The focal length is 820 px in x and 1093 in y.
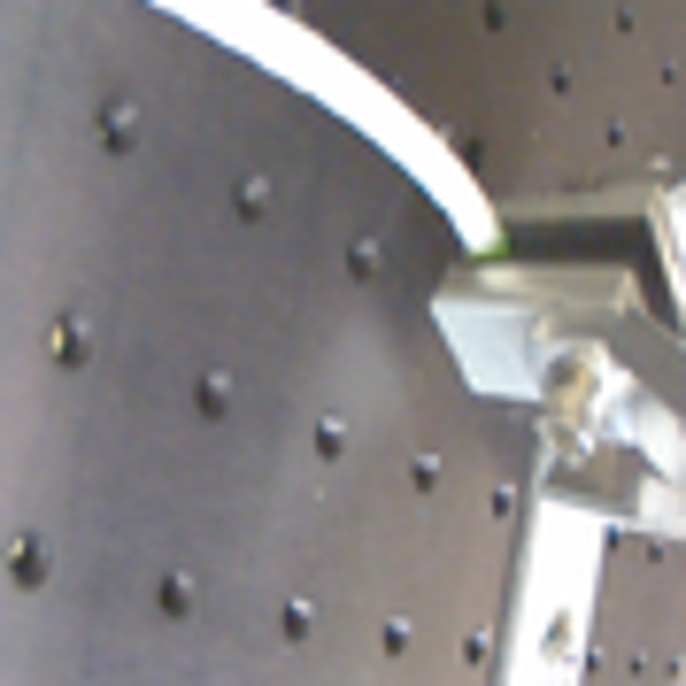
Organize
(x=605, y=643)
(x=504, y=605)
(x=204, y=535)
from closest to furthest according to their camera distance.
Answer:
(x=204, y=535)
(x=504, y=605)
(x=605, y=643)

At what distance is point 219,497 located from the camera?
129 mm

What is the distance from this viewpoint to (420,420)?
155 millimetres

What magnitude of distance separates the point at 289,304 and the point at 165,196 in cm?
2.6

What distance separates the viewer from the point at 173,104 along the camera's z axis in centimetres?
12.1

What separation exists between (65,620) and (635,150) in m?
0.162

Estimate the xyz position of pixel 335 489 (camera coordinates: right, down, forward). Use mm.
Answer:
(-1, 19, 143)

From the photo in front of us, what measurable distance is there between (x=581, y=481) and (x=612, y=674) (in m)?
0.055

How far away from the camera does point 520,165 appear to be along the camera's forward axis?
0.172m

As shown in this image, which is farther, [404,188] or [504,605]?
[504,605]

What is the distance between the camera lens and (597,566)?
0.198 meters

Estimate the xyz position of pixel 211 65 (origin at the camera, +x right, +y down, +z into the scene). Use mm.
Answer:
(-20, -33, 124)

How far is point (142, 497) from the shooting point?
4.72 inches

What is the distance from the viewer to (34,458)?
4.29 inches

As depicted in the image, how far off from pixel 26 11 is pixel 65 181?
19mm

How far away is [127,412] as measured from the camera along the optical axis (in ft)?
0.387

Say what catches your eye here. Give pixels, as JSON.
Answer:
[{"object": "cable", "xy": [242, 42]}]

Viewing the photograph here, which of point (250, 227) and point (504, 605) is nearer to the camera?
point (250, 227)
